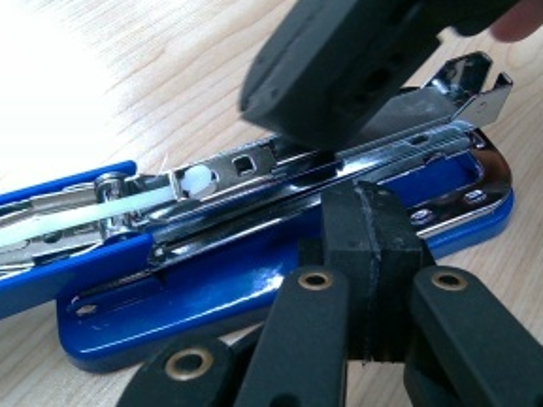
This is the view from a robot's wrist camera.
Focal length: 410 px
(1) If I'm looking through this camera, how far away is the stapler near column 227, row 247? A rough figure will do. Write numbers in words.
Solution: Four inches.
(2) distance from camera to the surface at column 82, row 4? A rough figure will do. Write numbers in words.
Solution: Eight inches.
(3) distance camera the surface at column 119, row 285
A rough figure will do. Write numbers in words.
Solution: Four inches.
(4) distance from camera to the surface at column 204, row 200? A rough figure will do. Write numbers in words.
Solution: Four inches.
(5) depth from camera for the surface at column 151, row 144
A rough figure will do. Write numbers in words.
Solution: Six inches.
(6) Give the depth of the surface at column 263, row 272 relative to the camera. A rough figure will do. Write numbers in words.
Solution: Four inches.
(7) Tell me how far it is between the surface at column 410, row 326 and the surface at column 204, row 200. A rough figure will do. Write numbers in words.
Solution: Two inches.
